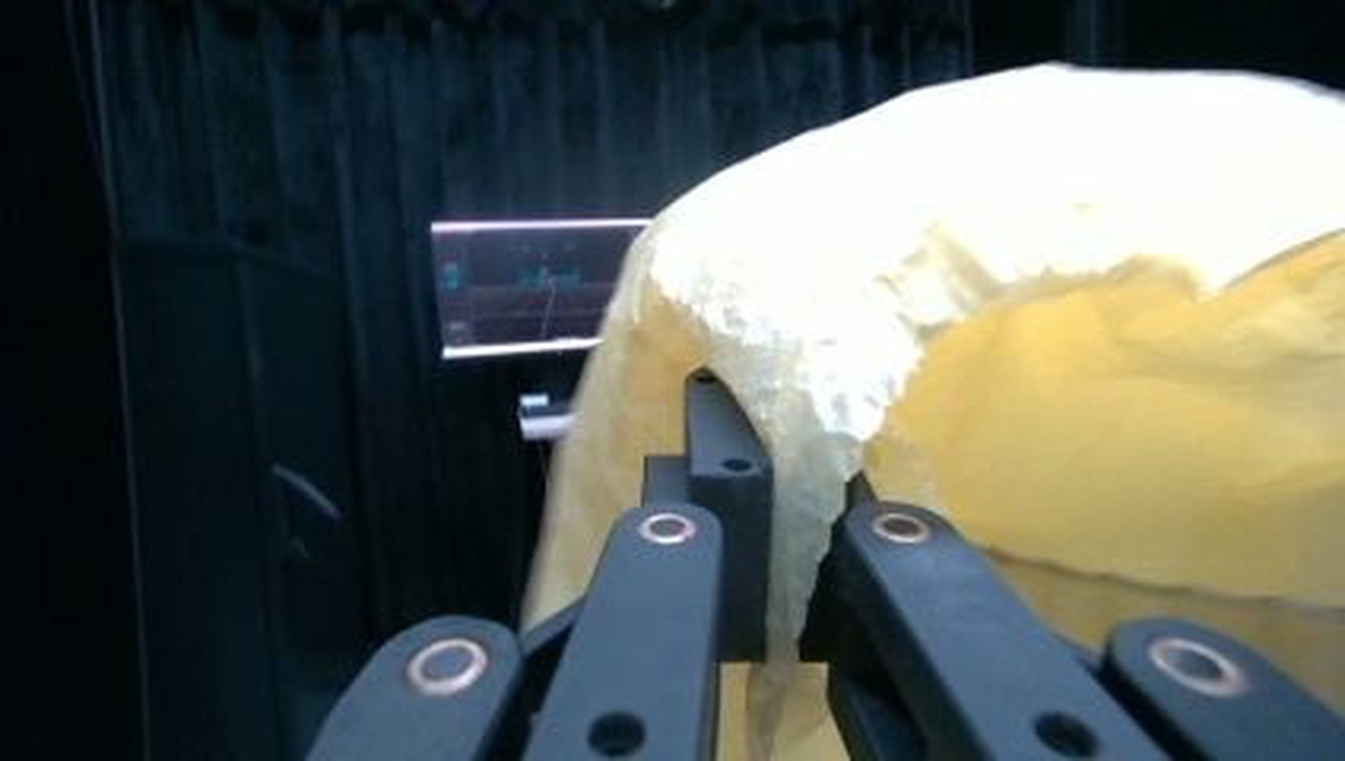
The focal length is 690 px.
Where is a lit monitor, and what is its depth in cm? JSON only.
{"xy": [531, 286], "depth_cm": 181.1}
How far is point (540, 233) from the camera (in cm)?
181.2
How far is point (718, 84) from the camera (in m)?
2.15
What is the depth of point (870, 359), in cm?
8.5
